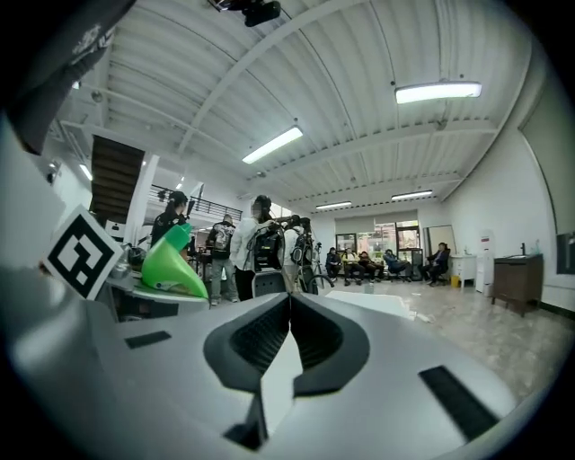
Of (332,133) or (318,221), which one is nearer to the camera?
(332,133)

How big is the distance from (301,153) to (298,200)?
97.04 inches

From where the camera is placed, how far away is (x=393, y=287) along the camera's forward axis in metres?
3.138

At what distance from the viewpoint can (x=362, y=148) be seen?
1.996 m

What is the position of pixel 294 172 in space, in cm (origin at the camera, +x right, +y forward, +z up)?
(15.3, 331.9, 134.4)

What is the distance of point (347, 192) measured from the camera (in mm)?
4046

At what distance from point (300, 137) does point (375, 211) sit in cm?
391.6

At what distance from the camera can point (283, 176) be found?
3182mm

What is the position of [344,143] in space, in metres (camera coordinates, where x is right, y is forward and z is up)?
(1.030, 2.161, 1.510)

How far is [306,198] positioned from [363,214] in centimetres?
220.9

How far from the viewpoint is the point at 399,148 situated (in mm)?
2020

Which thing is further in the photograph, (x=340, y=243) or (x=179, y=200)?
(x=340, y=243)

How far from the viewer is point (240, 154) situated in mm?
2584

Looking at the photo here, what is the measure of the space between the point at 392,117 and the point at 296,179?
261.2 centimetres

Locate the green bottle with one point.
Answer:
(172,265)

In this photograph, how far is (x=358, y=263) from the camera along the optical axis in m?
4.531

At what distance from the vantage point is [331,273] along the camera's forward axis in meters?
4.749

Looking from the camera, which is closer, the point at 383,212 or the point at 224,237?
the point at 224,237
